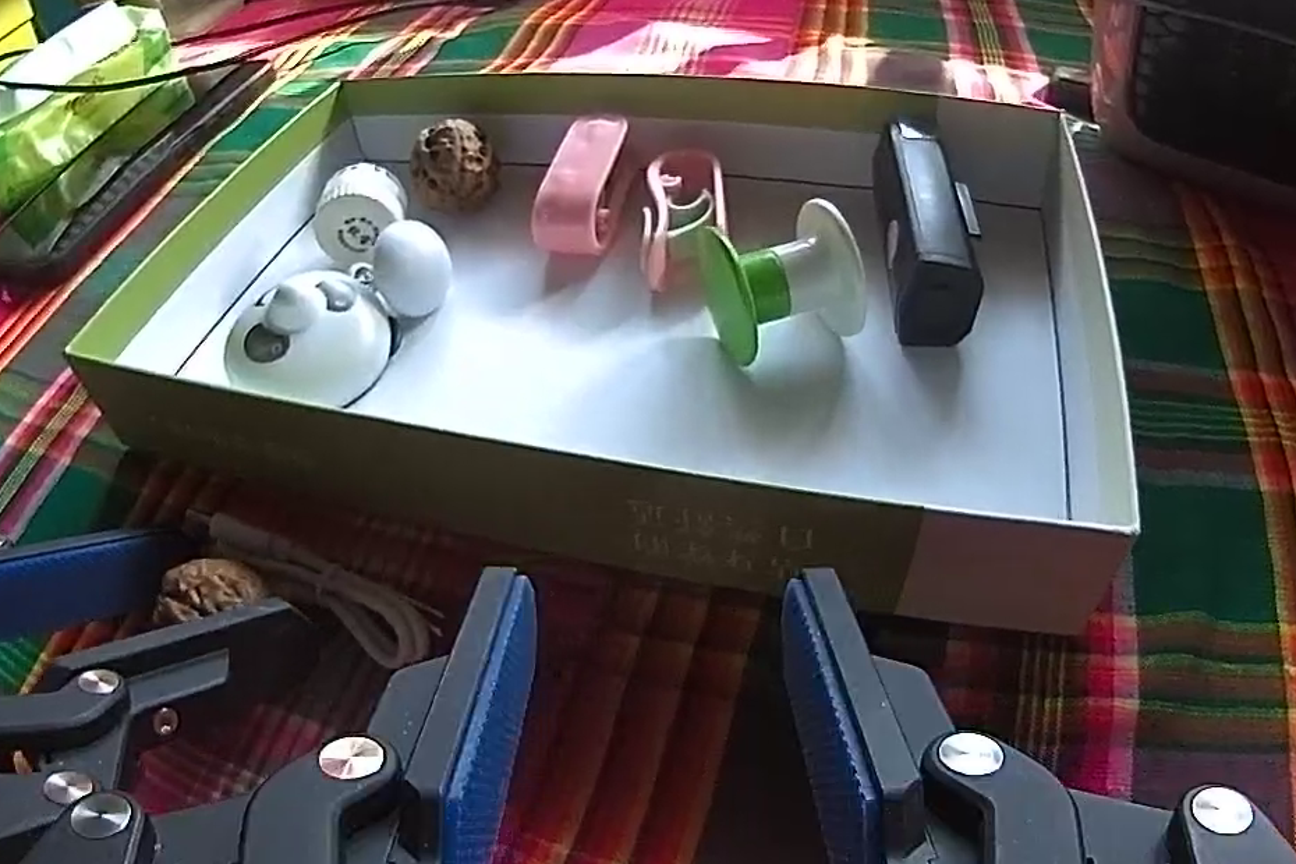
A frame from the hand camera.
Operator: What should the robot do to move the pink clip at (583, 187) to where the green box at (567, 414) is? Give the distances along the camera's left/right, up/down and forward/back.
Robot: Left: 0.0 inches, down: 2.4 inches and back: 1.1 inches.
Operator: Up or down in the image: which way must the walnut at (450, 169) move to reach the green box at (567, 414)?
Robot: Down.
Operator: is the walnut too wide for a gripper opening of 2 inches?
Robot: Nope.
Operator: which way must the walnut travel sideways to end up centred in the photo?
Robot: Right.
